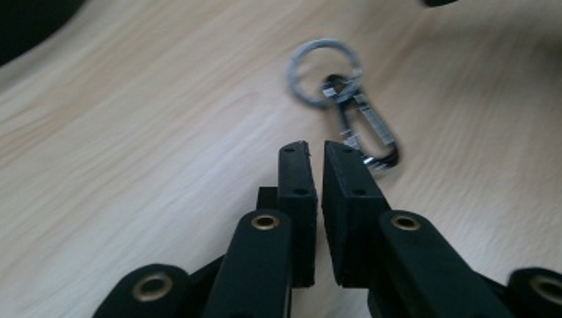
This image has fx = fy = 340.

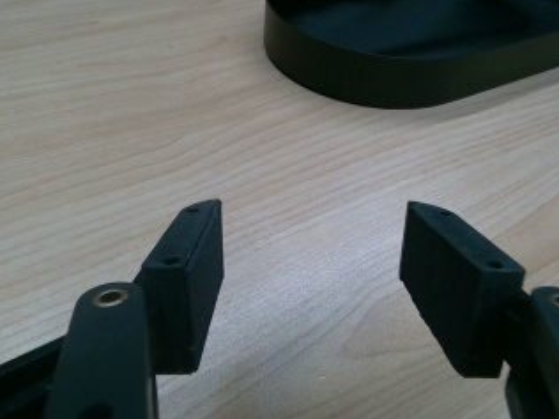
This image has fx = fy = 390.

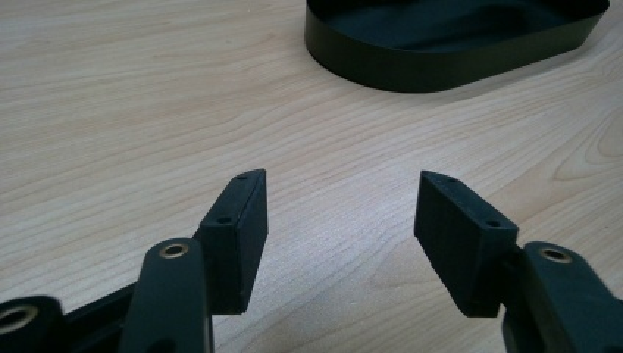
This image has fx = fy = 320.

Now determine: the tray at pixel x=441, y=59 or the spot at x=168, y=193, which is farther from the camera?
the tray at pixel x=441, y=59
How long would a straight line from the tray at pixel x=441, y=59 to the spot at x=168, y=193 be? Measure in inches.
approx. 7.4 inches
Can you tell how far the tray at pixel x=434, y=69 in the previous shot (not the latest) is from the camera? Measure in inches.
approx. 8.1 inches
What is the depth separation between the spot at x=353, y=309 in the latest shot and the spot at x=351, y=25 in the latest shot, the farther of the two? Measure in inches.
approx. 6.4 inches
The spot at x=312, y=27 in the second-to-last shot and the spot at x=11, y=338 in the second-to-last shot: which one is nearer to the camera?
the spot at x=11, y=338 in the second-to-last shot
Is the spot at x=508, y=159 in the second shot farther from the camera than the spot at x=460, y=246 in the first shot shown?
yep
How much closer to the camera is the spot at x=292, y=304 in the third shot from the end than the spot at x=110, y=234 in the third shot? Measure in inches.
1.7 inches
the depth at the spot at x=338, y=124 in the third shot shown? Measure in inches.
approx. 7.9 inches
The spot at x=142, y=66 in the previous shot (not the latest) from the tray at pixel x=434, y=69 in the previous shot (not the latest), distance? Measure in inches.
approx. 6.8 inches
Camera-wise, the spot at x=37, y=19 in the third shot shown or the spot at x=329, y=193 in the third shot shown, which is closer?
the spot at x=329, y=193 in the third shot shown
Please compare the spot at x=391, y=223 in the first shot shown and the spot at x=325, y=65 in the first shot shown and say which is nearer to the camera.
the spot at x=391, y=223 in the first shot shown
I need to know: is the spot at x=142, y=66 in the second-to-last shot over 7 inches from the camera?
yep
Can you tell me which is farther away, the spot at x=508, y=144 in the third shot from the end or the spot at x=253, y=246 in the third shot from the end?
the spot at x=508, y=144 in the third shot from the end
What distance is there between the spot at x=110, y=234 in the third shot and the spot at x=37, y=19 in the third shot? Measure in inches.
approx. 10.1 inches
